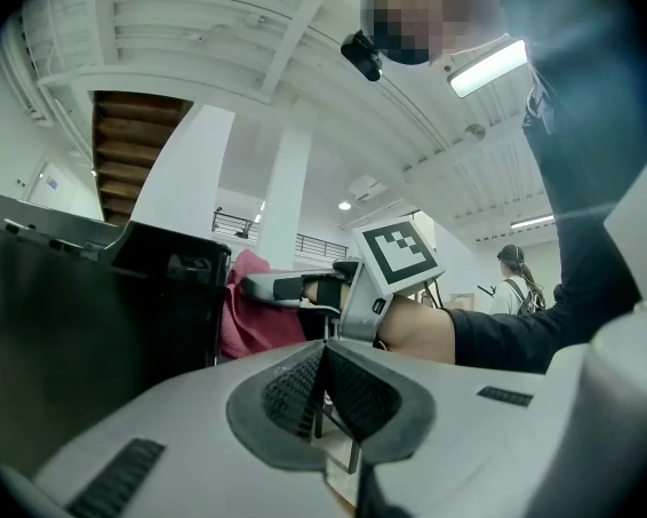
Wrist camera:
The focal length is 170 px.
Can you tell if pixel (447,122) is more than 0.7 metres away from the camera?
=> Yes.
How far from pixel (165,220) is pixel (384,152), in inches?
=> 95.3 inches.
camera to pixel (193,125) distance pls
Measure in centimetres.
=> 104.7 centimetres.
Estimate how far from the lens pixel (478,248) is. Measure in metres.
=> 3.753 metres.
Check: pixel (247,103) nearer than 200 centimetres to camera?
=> Yes.
